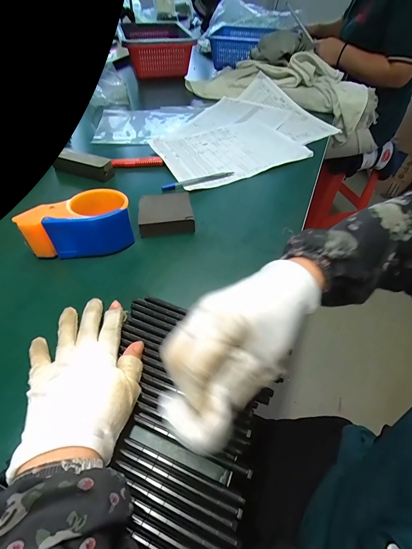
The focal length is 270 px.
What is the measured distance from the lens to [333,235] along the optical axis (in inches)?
8.58

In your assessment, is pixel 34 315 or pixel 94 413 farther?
pixel 34 315

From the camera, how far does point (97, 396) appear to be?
0.697 ft

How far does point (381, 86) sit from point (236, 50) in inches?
20.91

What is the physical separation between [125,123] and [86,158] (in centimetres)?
26.5

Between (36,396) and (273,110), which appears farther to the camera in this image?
(273,110)

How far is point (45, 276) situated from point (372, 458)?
1.360 ft

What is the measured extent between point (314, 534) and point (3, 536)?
0.31 m

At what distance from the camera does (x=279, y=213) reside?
422 millimetres

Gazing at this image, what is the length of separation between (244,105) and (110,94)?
1.247 feet

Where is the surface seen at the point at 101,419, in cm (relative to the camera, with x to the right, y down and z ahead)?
(-7.9, 11.0, 20.1)

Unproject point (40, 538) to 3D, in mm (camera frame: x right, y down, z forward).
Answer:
(-84, 135, 135)

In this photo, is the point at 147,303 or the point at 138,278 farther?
the point at 138,278

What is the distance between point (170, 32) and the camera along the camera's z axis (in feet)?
3.31

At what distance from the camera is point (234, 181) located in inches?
19.90

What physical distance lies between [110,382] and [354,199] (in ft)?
6.07

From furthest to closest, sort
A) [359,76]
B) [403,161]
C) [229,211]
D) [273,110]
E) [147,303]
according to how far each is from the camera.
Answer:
[403,161]
[359,76]
[273,110]
[229,211]
[147,303]

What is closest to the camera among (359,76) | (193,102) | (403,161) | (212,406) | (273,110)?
(212,406)

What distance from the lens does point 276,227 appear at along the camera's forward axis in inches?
16.17

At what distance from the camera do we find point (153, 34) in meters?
1.01

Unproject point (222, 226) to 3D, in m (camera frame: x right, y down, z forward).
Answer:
(0.026, -0.075, 0.417)

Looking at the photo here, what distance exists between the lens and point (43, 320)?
12.24 inches

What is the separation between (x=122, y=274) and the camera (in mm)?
356
